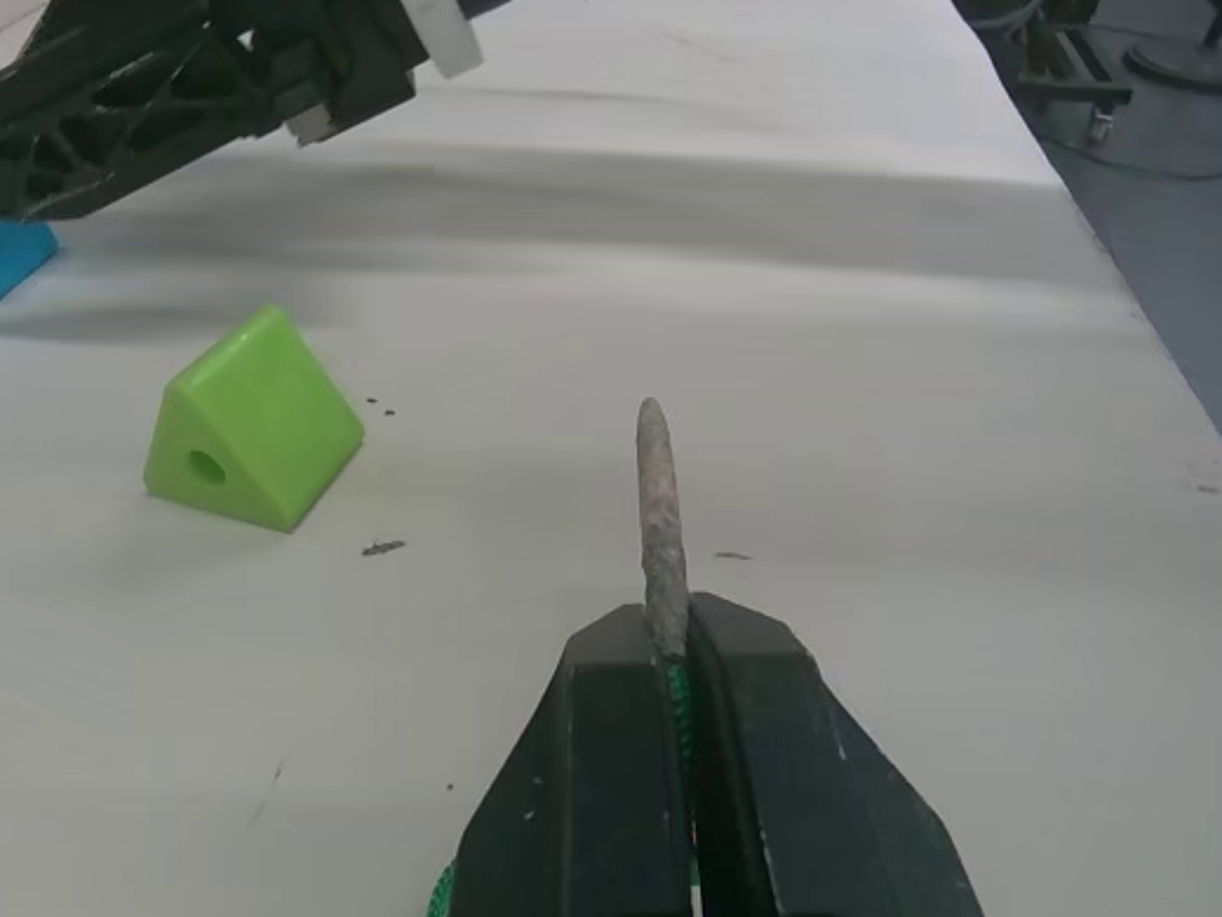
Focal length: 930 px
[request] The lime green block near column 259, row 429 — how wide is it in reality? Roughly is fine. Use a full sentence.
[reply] A grasp on the lime green block near column 259, row 429 requires a jaw opening of about 0.04 meters.
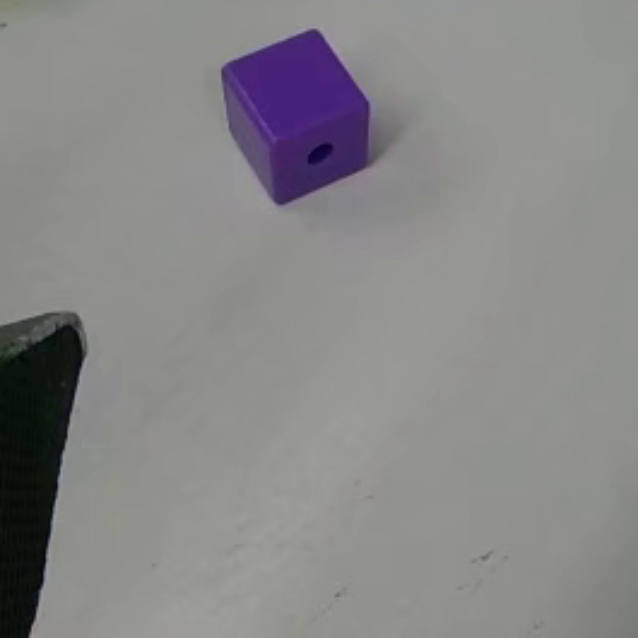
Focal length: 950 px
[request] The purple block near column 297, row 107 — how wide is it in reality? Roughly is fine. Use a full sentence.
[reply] A grasp on the purple block near column 297, row 107 requires a jaw opening of about 0.03 meters.
